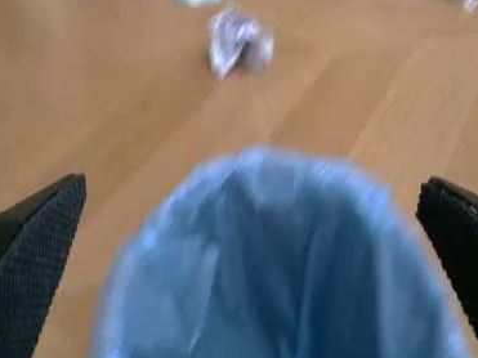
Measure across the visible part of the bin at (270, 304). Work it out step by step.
True size: about 24.6 cm
Edge pixels: (102, 303), (450, 306)
Apparent size = sqrt((450 - 102)^2 + (306 - 303)^2) = 348 px
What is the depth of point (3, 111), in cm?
84.7
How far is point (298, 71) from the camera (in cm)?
88.8
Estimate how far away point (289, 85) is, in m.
0.860
